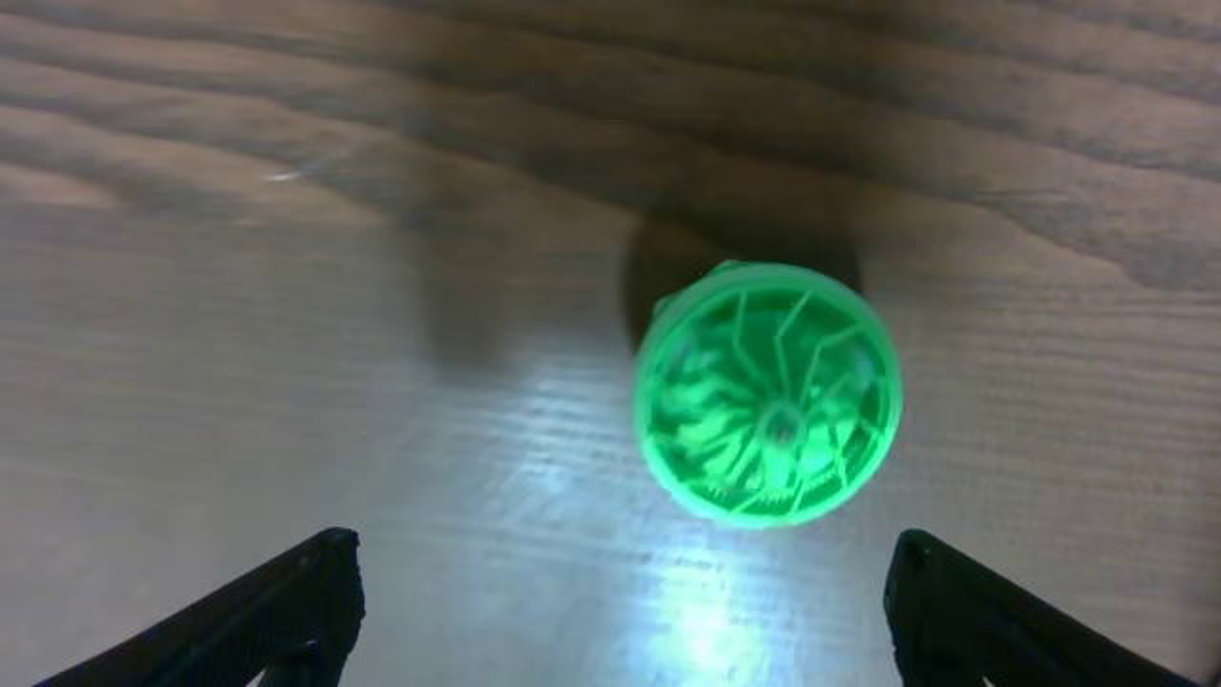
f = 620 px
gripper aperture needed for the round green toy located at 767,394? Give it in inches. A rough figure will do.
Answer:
Roughly 2 inches.
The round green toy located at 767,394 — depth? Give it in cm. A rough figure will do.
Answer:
11 centimeters, roughly.
